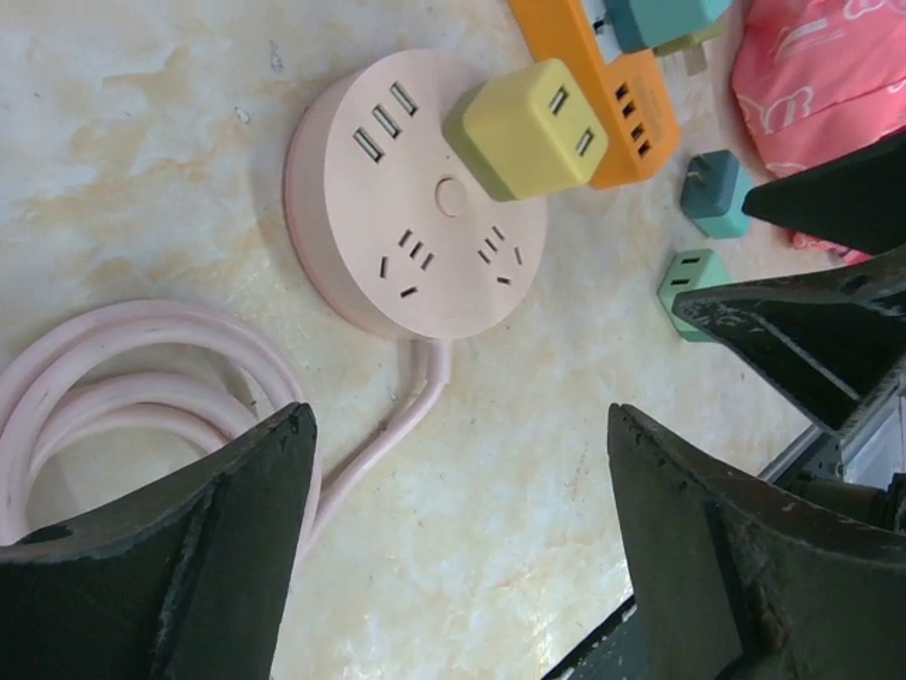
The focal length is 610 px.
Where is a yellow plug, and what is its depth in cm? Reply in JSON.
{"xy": [523, 131], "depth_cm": 20.5}
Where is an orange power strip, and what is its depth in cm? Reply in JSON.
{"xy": [623, 85], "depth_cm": 29.9}
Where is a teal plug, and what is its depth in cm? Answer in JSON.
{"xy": [698, 272], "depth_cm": 36.6}
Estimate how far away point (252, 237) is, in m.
0.212
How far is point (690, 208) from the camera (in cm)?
38.6
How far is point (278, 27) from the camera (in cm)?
21.5
